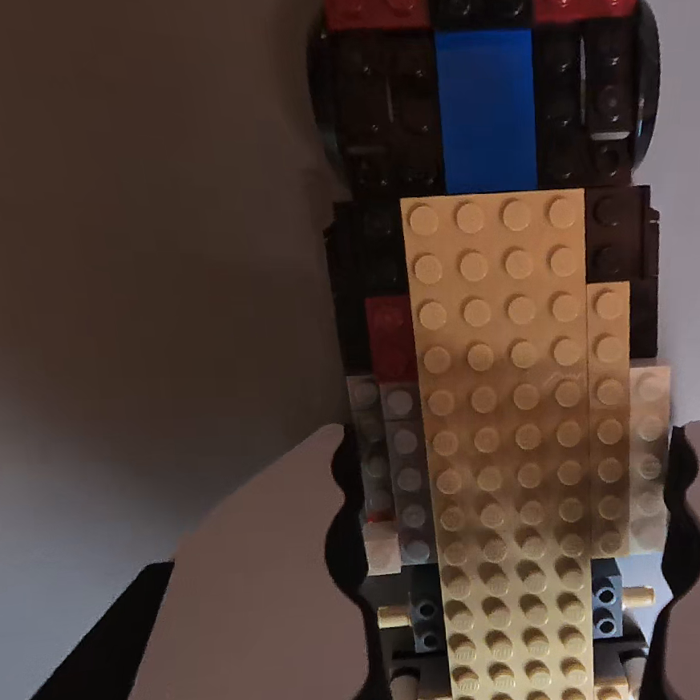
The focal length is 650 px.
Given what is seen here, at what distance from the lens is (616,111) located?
105 millimetres

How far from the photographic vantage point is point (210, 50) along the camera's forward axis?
0.141m

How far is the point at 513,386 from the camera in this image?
0.120 meters

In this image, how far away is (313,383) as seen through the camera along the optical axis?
5.82 inches

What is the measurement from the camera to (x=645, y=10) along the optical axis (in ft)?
0.341

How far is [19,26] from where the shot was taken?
0.148 metres

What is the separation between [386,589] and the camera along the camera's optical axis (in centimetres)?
15.2

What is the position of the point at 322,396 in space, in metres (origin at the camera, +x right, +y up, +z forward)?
(-0.004, -0.011, 0.148)

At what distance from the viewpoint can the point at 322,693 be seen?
2.71 inches

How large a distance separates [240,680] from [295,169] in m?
0.099

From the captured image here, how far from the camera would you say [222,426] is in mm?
153

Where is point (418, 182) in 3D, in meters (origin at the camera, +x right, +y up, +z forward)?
(0.013, 0.027, 0.118)

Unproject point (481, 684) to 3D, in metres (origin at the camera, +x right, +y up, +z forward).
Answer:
(0.028, -0.074, 0.131)
